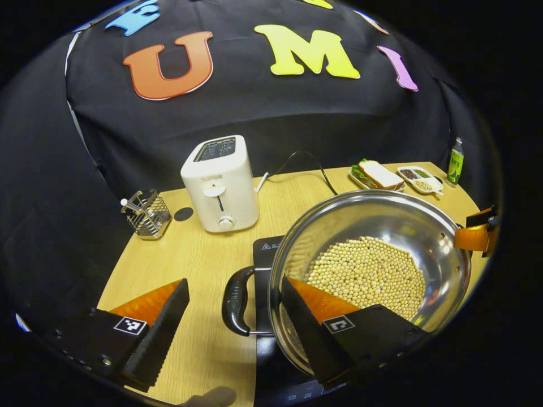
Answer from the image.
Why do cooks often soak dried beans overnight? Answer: To soften them and shorten cooking time.
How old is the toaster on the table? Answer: The photo can't show how old the toaster is.
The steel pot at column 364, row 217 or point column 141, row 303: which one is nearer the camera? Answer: It's point column 141, row 303.
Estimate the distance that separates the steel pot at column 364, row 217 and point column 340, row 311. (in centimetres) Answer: About 18.5 cm.
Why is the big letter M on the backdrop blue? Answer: It isn't blue; the M is yellow.
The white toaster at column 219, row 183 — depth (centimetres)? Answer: Depth: 27.4 cm.
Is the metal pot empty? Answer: No, there are lots of small, round, pale beans or similar pieces in it.
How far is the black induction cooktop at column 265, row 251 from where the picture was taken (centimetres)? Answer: The camera is 25.2 cm from the black induction cooktop at column 265, row 251.
